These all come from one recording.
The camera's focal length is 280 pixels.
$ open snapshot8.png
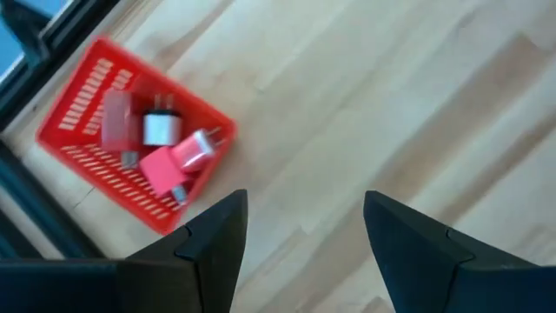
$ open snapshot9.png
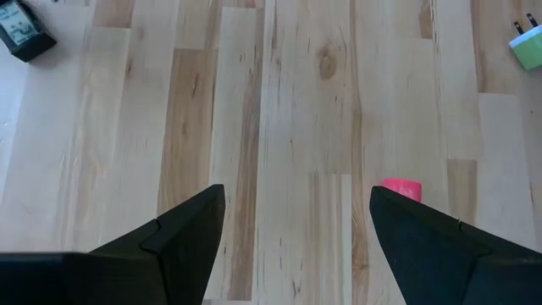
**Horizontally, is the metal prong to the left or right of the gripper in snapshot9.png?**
right

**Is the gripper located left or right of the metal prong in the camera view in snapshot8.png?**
right

